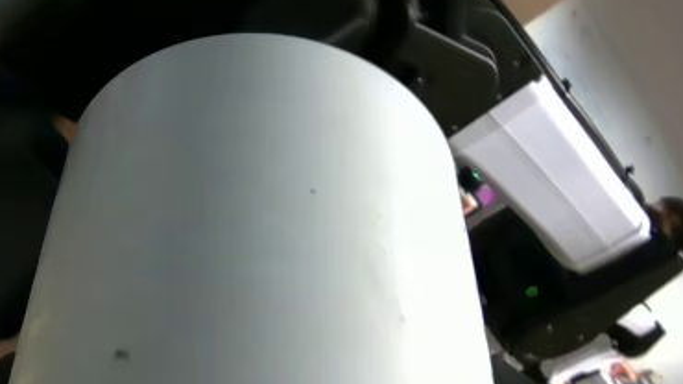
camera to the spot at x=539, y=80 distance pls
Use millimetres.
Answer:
275 millimetres.
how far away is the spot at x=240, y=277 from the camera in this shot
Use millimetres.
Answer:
Estimated at 66 millimetres.
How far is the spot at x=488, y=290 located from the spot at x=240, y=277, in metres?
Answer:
Around 0.380 metres.
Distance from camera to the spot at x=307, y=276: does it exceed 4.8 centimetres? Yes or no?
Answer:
yes
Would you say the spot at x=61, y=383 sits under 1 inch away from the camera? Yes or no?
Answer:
no
